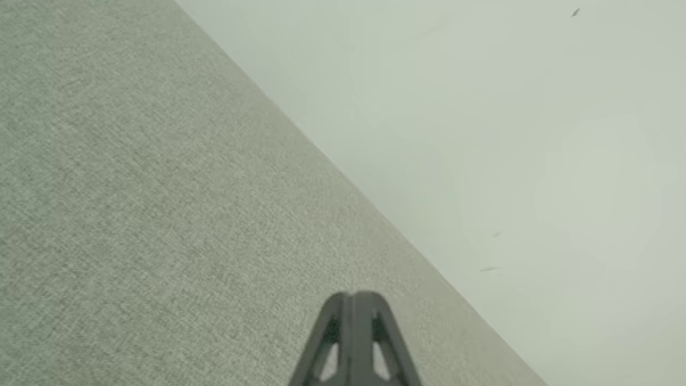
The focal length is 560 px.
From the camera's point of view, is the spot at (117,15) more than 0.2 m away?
yes
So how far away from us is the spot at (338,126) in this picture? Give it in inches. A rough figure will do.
23 in
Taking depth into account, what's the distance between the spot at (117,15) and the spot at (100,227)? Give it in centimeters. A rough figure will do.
16 cm
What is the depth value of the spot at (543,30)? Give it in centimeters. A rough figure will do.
54 cm
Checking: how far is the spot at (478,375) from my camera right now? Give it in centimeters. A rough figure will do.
35 cm
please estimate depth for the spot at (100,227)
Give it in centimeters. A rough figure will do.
19 cm
